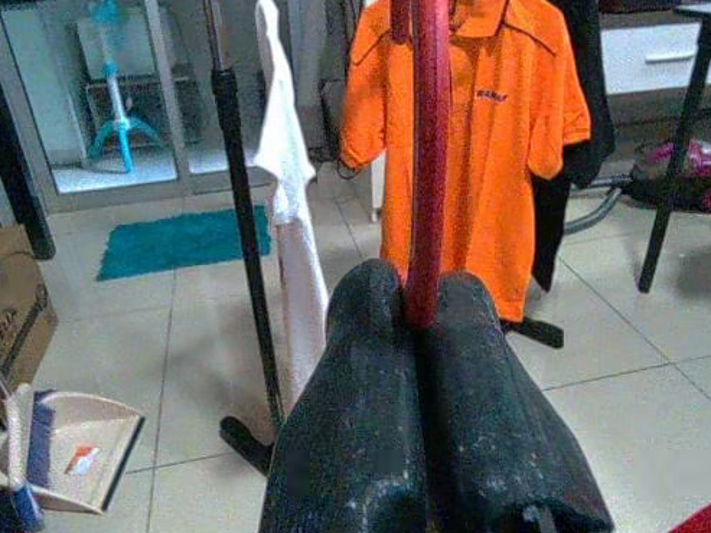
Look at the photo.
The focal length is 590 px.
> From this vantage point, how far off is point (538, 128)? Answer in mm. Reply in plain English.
In this image, the depth of point (538, 128) is roughly 1007 millimetres.
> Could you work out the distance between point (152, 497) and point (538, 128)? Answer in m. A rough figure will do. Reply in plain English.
The segment joining point (152, 497) and point (538, 128) has a length of 0.93 metres.
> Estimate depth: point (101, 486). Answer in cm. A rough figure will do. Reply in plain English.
Seen from the camera, point (101, 486) lies at a depth of 105 centimetres.
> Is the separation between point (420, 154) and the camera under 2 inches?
no
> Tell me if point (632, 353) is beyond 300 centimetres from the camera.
no
